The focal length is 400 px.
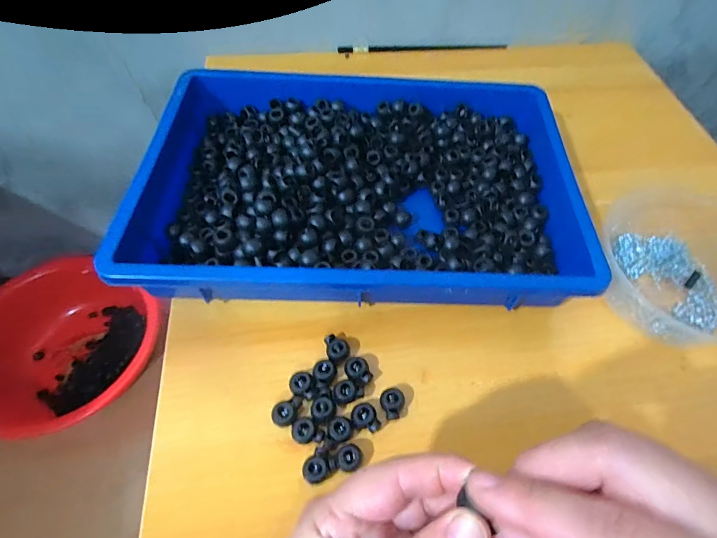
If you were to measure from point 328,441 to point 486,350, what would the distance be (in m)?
0.142

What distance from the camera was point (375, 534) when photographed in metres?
0.160

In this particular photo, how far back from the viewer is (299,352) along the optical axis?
1.053 ft

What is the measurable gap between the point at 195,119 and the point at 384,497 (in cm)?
39.6

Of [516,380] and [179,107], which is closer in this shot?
[516,380]

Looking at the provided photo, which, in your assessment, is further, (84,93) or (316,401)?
(84,93)

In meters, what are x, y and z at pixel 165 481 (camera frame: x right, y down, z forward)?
(-0.123, 0.137, 0.268)

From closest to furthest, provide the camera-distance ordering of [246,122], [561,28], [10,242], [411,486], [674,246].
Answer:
1. [411,486]
2. [674,246]
3. [246,122]
4. [561,28]
5. [10,242]

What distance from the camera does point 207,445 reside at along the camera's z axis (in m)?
0.281

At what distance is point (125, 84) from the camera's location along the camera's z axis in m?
0.557

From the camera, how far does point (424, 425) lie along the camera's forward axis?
0.946 ft

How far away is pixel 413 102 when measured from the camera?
16.46 inches

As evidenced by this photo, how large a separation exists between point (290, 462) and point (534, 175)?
12.94 inches

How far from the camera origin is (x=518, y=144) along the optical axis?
1.339 feet

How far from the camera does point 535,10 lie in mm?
530

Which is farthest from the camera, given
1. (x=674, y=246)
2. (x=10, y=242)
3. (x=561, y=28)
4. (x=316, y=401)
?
(x=10, y=242)

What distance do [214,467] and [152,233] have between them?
0.189 m

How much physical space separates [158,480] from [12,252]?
79.3cm

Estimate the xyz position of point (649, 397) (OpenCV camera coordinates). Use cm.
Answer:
(22.9, 10.0, 30.2)

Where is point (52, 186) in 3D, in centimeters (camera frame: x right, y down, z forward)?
(-48.8, -13.3, 67.9)

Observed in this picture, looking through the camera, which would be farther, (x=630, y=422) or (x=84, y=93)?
(x=84, y=93)

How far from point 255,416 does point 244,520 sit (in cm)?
6.4

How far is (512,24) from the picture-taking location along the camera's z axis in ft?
1.779
